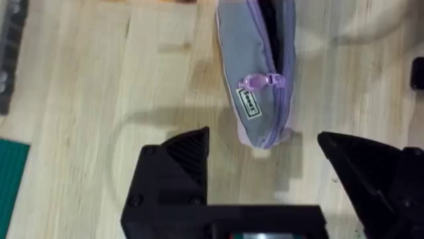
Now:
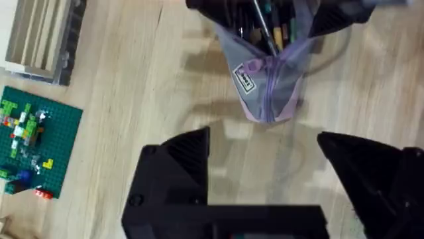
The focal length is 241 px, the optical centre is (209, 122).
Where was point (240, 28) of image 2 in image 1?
moved
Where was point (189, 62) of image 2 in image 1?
[167, 81]
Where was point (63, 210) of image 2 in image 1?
out of view
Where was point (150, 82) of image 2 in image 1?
[121, 106]
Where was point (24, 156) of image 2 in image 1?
out of view
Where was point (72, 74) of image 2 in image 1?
[12, 99]
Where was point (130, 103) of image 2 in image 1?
[96, 132]
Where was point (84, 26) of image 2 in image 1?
[27, 39]
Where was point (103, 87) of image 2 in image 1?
[58, 115]
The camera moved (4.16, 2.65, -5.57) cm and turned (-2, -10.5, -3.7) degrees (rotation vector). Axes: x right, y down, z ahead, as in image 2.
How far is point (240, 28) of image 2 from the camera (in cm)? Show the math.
In image 1: it moved, so can't triangulate
Estimated depth ≈ 34.7 cm
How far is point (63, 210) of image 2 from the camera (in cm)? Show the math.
In image 1: out of view, so can't triangulate
Estimated depth ≈ 42.4 cm
